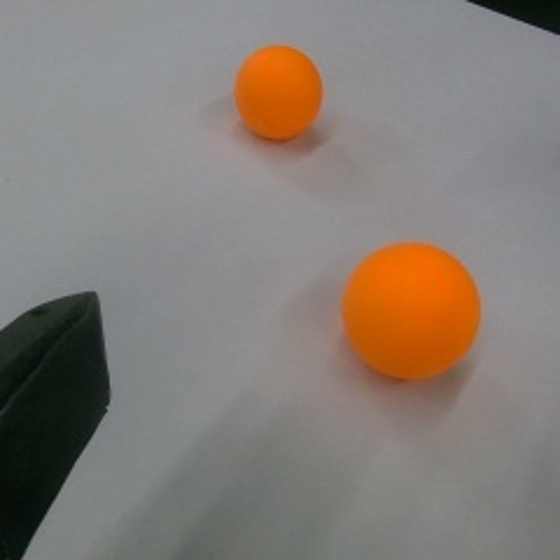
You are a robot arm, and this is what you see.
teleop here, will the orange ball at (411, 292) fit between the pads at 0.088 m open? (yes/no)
yes
